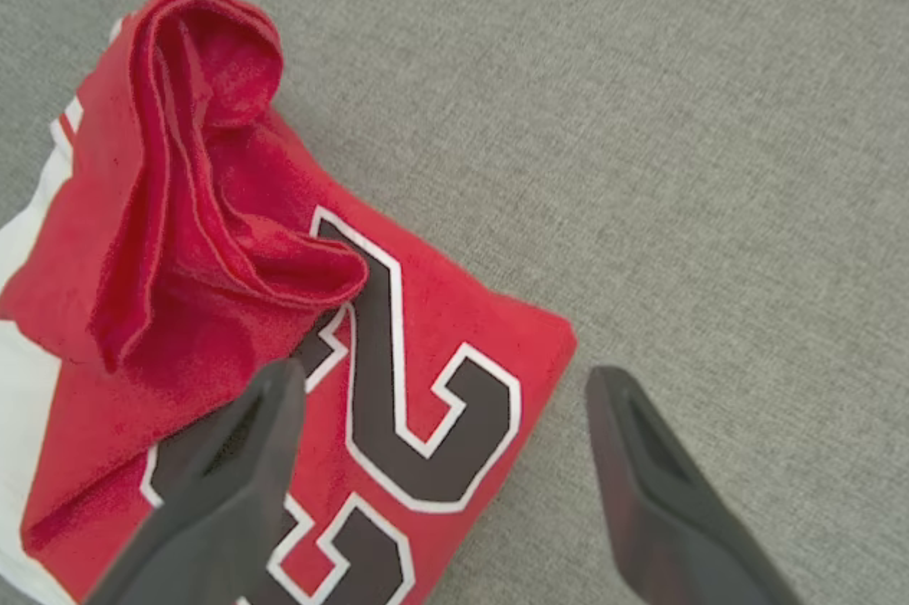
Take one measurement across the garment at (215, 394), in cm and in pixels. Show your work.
Physical span ≈ 15.2 cm
Endpoints: (38, 598), (374, 212)
Span in the image = √((374 − 38)² + (598 − 212)²) = 512 px
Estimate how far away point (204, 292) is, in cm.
18.1
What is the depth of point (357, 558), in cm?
17.4
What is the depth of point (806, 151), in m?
0.22
